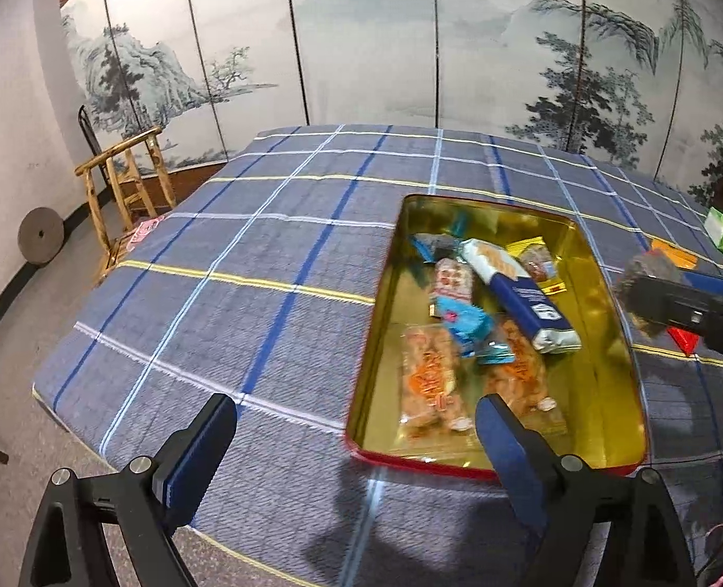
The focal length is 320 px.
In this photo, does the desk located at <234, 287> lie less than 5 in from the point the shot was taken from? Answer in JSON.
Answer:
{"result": false}
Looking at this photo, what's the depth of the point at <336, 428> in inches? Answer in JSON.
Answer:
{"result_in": 7.6}
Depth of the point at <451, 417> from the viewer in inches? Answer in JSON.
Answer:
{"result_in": 6.9}
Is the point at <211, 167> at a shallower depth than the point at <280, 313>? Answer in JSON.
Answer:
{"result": false}
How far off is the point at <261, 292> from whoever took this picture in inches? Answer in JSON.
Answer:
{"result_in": 11.1}
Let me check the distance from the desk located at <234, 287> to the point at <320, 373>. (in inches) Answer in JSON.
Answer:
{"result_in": 5.2}
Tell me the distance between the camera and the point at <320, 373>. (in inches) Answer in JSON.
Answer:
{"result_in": 8.7}
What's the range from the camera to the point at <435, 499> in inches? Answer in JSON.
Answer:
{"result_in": 6.1}
